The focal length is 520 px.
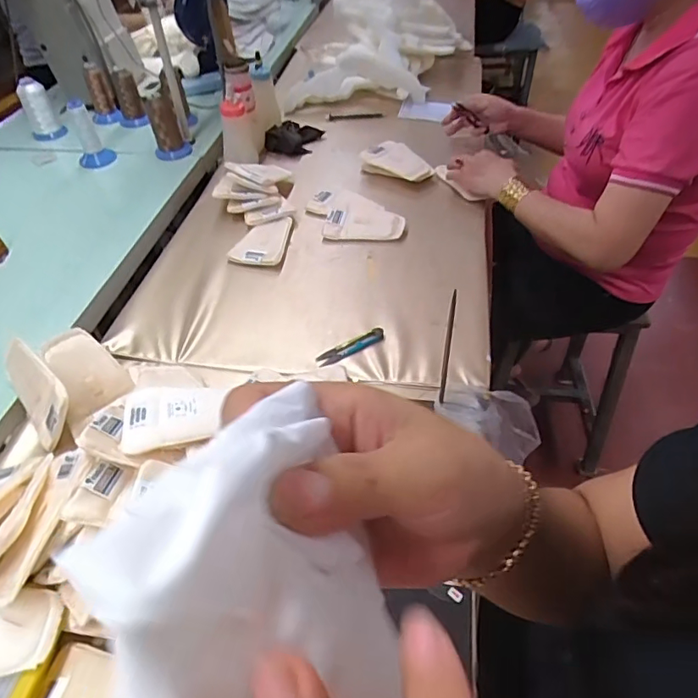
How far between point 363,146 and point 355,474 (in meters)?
1.104

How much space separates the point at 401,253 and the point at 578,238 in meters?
0.256

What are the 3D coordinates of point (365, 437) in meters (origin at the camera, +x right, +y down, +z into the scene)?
(0.006, 0.030, 0.176)

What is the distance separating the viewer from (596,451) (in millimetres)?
1282

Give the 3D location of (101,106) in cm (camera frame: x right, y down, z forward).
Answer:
(-53.2, -52.2, 110.8)

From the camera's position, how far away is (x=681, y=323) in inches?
66.70

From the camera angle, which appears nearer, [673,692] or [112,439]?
[673,692]

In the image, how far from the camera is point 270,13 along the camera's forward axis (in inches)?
57.44

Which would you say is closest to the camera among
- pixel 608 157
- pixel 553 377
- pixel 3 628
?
pixel 3 628

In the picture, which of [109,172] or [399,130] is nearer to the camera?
[109,172]

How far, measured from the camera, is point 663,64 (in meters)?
0.693

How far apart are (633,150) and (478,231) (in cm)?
23.8

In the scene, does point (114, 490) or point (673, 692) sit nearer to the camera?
point (673, 692)

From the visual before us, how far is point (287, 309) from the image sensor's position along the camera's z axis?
74.1 centimetres

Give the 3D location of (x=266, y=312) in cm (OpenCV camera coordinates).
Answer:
(-11.8, -5.1, 73.7)

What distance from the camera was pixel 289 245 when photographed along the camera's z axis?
0.849m

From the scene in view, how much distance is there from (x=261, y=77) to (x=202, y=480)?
1.098 meters

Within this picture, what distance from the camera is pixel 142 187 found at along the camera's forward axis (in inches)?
39.05

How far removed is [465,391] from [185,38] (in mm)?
1102

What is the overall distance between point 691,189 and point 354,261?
49.1cm

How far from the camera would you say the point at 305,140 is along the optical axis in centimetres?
107.2

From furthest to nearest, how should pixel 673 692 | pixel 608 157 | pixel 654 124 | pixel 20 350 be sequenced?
pixel 608 157, pixel 654 124, pixel 20 350, pixel 673 692

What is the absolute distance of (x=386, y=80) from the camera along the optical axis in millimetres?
1180
